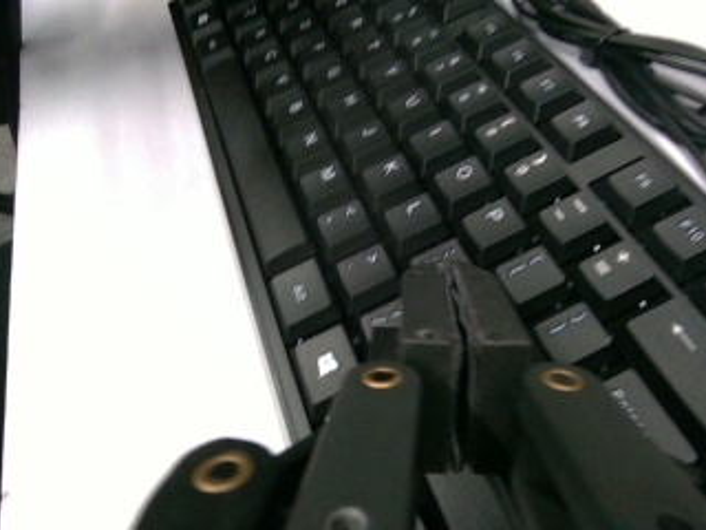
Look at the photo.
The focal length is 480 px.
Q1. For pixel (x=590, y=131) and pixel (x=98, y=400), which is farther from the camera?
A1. Pixel (x=98, y=400)

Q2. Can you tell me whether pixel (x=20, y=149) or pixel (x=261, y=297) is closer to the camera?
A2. Pixel (x=261, y=297)

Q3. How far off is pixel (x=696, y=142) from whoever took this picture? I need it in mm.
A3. 147 mm

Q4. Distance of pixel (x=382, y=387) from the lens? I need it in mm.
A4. 63 mm

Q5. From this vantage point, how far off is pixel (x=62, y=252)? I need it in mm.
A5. 201 mm

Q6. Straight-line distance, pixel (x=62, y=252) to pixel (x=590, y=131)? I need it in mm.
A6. 200 mm

